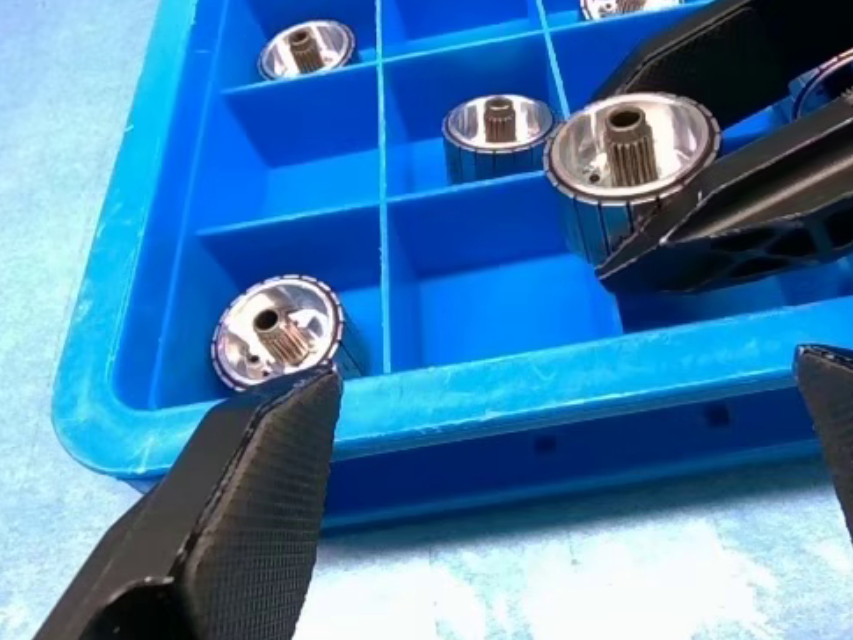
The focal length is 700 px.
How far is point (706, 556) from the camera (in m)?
0.154
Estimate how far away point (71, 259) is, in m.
0.230
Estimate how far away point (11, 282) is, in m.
0.228
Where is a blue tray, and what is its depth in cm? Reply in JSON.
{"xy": [517, 384], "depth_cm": 11.9}
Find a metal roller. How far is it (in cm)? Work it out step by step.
Pixel: (630, 150)
Edge pixels: (563, 210), (685, 98)
Span in the image = √((685 - 563)² + (210 - 98)²) = 166 px
Physical span ≈ 3.3 cm
Depth = focal length · physical span / span in the image = 700 · 3.3 / 166 = 13.9 cm
